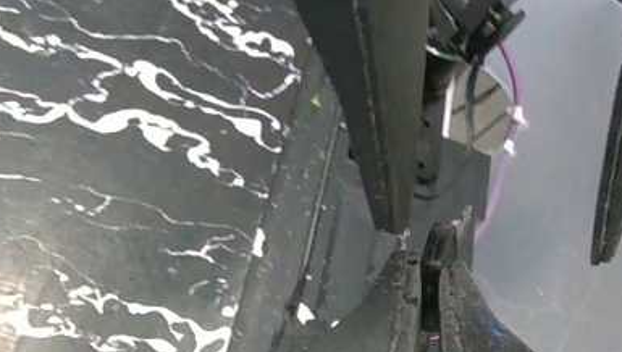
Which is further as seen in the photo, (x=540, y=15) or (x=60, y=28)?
(x=540, y=15)

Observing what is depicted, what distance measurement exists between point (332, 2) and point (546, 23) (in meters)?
0.602

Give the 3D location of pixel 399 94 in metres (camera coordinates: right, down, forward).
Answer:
(0.020, -0.018, 0.151)

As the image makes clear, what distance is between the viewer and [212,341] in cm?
42.3

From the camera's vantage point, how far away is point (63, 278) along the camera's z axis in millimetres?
417

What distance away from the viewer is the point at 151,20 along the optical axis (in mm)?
526

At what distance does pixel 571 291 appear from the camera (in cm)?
51.7

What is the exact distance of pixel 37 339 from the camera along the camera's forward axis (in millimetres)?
398

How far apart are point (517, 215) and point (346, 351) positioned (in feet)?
1.556

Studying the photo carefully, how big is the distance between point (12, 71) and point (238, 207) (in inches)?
6.33

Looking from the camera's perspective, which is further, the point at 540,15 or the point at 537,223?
the point at 540,15

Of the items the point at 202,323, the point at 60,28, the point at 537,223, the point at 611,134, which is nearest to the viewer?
the point at 611,134

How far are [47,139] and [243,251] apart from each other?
0.441ft

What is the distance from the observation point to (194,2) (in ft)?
1.793

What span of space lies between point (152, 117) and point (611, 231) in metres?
0.384

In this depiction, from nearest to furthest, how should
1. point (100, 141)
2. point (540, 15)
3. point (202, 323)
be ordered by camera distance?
point (202, 323), point (100, 141), point (540, 15)

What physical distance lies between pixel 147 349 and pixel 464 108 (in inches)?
12.33

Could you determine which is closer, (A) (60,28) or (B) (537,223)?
(A) (60,28)

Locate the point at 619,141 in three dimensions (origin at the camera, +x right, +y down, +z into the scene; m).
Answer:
(0.059, -0.007, 0.127)

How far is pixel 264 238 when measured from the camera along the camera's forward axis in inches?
18.45

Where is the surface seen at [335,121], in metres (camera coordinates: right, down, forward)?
(0.020, -0.041, 0.534)

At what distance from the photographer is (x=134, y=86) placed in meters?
0.494

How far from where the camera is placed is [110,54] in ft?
1.643
